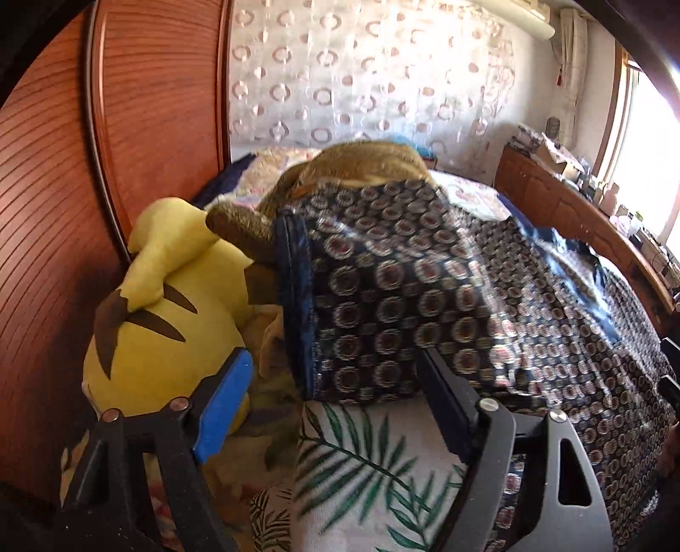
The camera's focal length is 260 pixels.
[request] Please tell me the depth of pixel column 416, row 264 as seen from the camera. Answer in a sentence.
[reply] Looking through the camera, pixel column 416, row 264 is about 131 mm away.
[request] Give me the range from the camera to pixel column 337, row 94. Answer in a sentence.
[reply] From the viewpoint of this photo, pixel column 337, row 94 is 1435 mm away.
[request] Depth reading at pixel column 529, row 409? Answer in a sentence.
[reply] From where the picture was taken, pixel column 529, row 409 is about 112 mm away.
